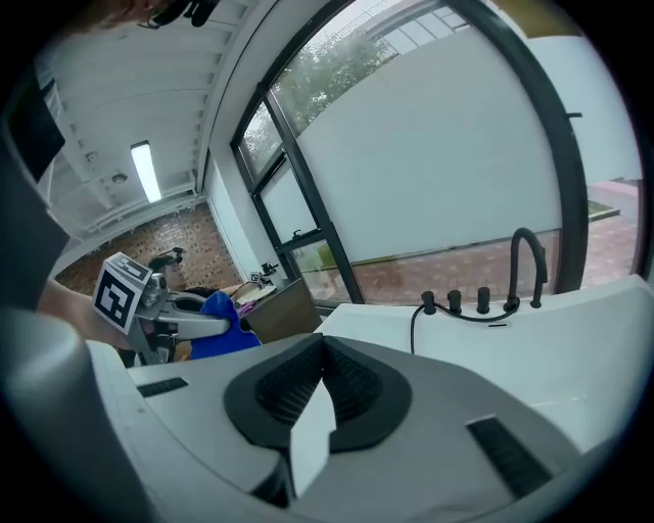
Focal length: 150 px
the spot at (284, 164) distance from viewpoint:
1.3 m.
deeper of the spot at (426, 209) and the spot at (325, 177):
The spot at (325, 177).
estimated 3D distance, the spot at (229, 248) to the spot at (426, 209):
2.9 m.
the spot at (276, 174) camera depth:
1.4 m.
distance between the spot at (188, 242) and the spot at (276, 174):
2.1 m.
